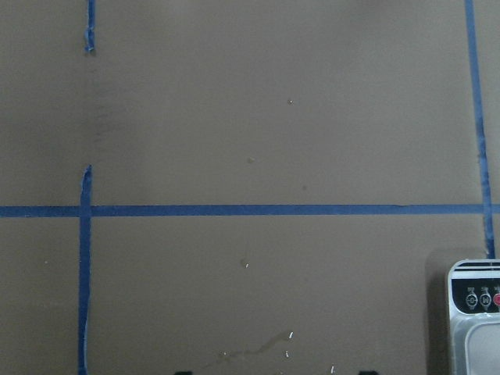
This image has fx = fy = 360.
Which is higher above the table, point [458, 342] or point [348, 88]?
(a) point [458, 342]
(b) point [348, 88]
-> a
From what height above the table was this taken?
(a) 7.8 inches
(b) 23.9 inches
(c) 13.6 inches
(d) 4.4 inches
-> c
